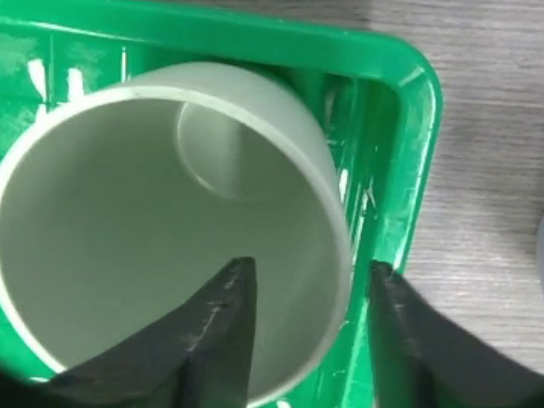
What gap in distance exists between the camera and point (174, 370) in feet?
0.257

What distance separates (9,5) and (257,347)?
10.8 centimetres

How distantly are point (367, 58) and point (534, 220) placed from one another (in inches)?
4.70

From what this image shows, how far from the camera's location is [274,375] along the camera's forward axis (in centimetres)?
13.7

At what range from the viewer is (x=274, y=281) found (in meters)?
0.175

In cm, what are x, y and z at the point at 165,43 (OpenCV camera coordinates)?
(-2.7, -4.2, 15.7)

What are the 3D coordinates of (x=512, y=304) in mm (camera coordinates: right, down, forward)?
(101, 42, 244)

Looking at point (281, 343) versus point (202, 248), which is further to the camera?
point (202, 248)

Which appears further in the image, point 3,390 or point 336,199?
point 336,199

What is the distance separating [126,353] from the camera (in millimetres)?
87

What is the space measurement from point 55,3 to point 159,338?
4.07 inches

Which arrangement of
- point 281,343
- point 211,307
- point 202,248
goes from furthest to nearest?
point 202,248
point 281,343
point 211,307

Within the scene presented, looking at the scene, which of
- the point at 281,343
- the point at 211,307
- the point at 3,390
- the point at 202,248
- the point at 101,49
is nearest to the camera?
the point at 3,390

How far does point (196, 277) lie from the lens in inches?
7.24

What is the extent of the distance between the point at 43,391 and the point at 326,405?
8.05 inches

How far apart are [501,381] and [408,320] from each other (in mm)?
28

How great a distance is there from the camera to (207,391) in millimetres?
89

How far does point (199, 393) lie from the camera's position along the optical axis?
8.5cm

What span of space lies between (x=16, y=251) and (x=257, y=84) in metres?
0.068

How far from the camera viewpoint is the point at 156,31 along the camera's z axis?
156mm

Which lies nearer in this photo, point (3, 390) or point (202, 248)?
point (3, 390)

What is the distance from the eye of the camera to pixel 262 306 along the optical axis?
166mm

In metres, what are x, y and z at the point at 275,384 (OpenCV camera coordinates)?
(0.001, 0.041, 0.135)
